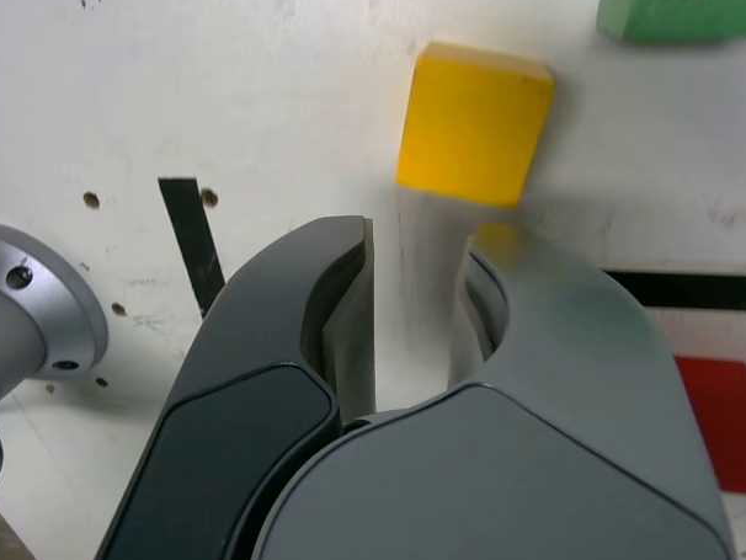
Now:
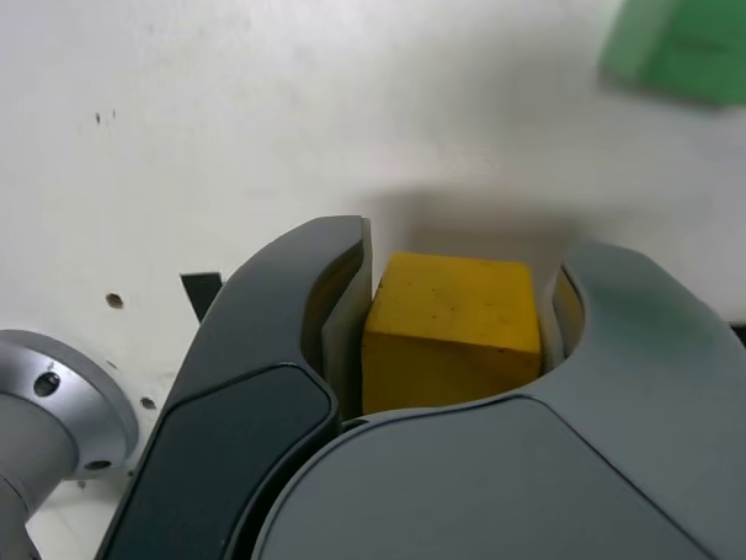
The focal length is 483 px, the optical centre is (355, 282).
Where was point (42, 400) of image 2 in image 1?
[14, 293]
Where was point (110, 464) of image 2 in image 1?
[77, 366]
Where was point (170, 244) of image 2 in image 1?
[150, 145]
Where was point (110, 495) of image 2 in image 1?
[76, 401]
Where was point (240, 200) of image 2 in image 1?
[221, 104]
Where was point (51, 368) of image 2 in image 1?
[24, 262]
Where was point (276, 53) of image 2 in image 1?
out of view
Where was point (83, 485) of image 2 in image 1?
[51, 390]
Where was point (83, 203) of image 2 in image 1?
[64, 94]
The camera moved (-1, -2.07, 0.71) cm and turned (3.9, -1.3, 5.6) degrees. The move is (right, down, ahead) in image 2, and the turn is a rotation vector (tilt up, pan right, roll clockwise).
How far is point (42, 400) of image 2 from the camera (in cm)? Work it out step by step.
In image 1: (14, 293)
Lens distortion: small
With the camera's turn undone = (14, 293) rotated by (-3.9, 1.3, -5.6) degrees = (32, 358)
Disparity in y = 358 - 400 = -42 px
Pixels from centre = 358 - 282 = 76 px
Depth = (focal length × move down - pixels from centre × move ahead) / disparity = (483 × (-2.07) - 76 × 0.71) / (-42) = (-999.81 - 53.96) / (-42) = -1053.77 / (-42) = 25.1 cm
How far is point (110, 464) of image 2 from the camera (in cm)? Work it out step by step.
In image 1: (77, 366)
Lens distortion: small
With the camera's turn undone = (77, 366) rotated by (-3.9, 1.3, -5.6) degrees = (98, 425)
Disparity in y = 425 - 464 = -39 px
Pixels from centre = 425 - 282 = 143 px
Depth = (focal length × move down - pixels from centre × move ahead) / disparity = (483 × (-2.07) - 143 × 0.71) / (-39) = (-999.81 - 101.53) / (-39) = -1101.34 / (-39) = 28.2 cm
